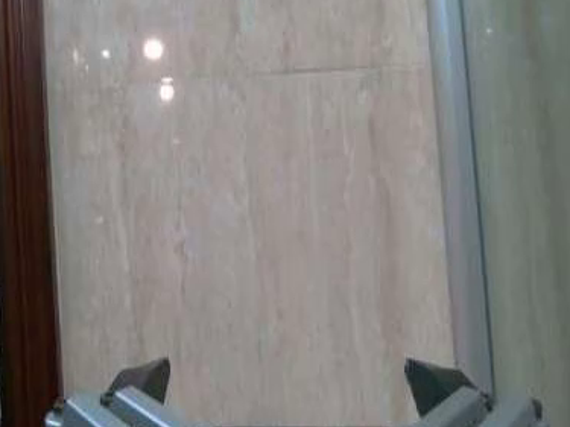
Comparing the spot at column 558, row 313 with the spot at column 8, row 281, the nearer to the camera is the spot at column 8, row 281.
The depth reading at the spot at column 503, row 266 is 66.5 cm.
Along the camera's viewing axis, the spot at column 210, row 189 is 63.6 cm out.
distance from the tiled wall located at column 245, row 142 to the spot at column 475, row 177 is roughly 30.6 cm
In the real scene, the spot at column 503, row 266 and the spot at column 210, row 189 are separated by 39.6 cm, point to point.
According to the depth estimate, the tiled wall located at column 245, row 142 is 64.6 cm from the camera.
